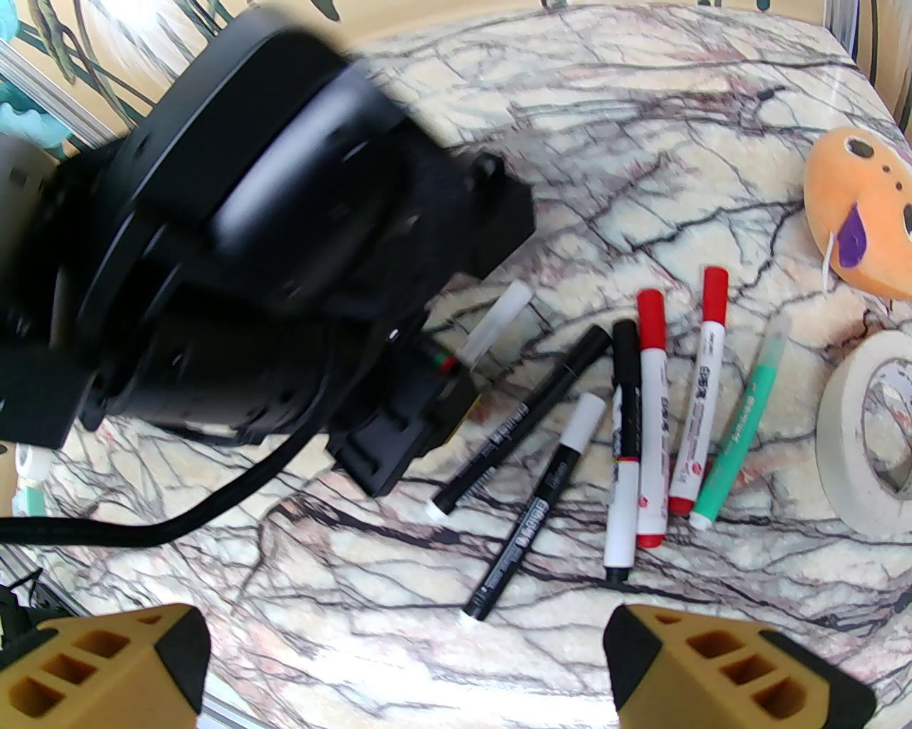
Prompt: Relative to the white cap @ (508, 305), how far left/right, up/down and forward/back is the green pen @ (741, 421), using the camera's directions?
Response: right 119 mm, then down 66 mm, then back 75 mm

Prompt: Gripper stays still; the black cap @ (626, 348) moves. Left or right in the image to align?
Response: left

